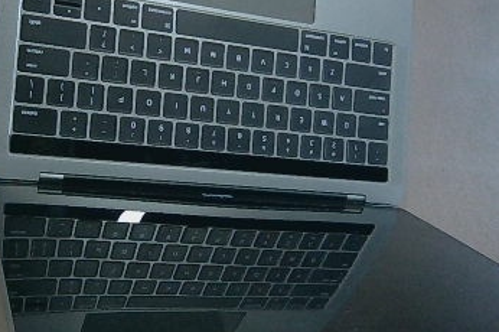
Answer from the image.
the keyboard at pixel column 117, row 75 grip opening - 4.0 inches
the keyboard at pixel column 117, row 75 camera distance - 16.8 inches
